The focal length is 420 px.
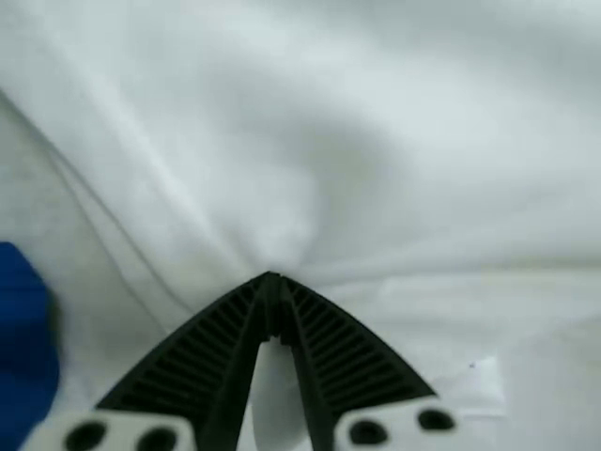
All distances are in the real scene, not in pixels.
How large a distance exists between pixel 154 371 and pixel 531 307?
10.1 cm

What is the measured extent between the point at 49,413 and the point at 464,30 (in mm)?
163

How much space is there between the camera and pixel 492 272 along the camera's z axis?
0.386 ft

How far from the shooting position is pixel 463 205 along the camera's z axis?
11.2 centimetres

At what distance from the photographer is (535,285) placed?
0.386 feet

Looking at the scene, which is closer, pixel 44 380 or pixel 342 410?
pixel 342 410

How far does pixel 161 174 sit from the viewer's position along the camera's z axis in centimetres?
11.7

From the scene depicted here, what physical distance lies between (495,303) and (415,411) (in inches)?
1.98

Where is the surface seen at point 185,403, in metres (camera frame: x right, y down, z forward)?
(-0.024, 0.037, 0.089)

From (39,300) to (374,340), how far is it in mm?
86

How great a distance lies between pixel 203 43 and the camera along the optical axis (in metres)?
0.100

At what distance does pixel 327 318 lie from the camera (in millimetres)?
114

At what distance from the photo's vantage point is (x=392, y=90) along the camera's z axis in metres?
0.104

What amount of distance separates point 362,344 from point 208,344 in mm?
38

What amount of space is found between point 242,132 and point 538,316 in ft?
0.316

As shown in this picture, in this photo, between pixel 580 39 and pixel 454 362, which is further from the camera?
pixel 454 362

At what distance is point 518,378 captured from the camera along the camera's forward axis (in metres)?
0.127

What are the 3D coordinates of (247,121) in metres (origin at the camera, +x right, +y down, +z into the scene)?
(-0.014, -0.027, 0.109)

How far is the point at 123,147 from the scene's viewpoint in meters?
0.109

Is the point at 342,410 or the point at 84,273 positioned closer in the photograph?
the point at 342,410

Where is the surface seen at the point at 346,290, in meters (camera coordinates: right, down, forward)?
(0.013, 0.019, 0.122)
